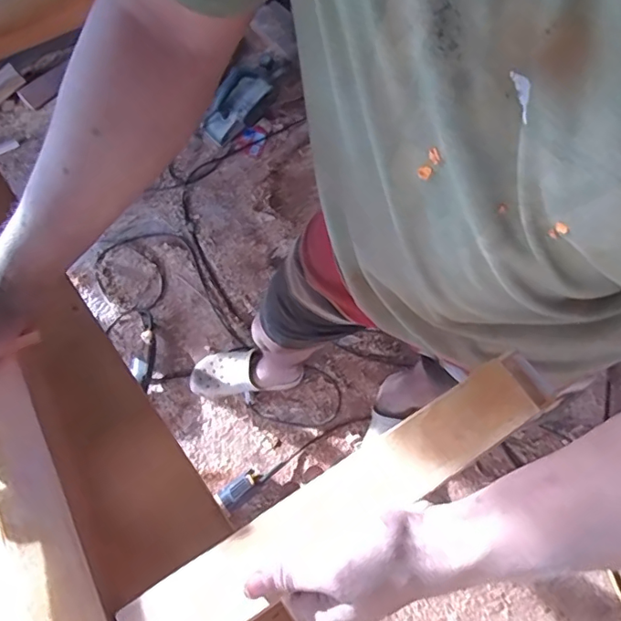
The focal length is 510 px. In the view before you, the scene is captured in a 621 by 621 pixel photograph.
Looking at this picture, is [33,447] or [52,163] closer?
[52,163]

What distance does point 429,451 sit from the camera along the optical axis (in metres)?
0.398

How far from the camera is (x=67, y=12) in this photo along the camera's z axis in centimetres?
59.9

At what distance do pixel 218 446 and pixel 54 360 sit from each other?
0.841 meters

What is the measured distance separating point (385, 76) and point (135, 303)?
49.03 inches

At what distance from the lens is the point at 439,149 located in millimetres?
271

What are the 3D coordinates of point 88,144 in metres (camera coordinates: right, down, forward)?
(-0.153, -0.114, 0.330)

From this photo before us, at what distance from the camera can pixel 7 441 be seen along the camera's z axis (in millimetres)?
379

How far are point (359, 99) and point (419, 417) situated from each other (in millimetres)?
244

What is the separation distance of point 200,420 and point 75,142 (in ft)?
3.402

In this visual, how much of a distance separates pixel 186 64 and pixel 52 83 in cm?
169.1

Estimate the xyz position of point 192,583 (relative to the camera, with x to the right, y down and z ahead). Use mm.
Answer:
(-81, 183, 359)

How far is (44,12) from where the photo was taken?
1.899ft

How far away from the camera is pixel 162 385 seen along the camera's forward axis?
1309mm

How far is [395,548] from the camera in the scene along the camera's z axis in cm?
33.4

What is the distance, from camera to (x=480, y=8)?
19.9 centimetres

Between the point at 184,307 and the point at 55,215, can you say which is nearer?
the point at 55,215

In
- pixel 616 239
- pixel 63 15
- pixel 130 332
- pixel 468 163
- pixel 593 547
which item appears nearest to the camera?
pixel 616 239

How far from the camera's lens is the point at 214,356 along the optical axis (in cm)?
128.6

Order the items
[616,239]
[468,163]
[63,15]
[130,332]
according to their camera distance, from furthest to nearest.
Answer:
[130,332] → [63,15] → [468,163] → [616,239]

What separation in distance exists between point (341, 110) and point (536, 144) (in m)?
0.128

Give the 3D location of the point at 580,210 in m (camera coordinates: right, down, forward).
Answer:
(0.120, -0.046, 0.232)
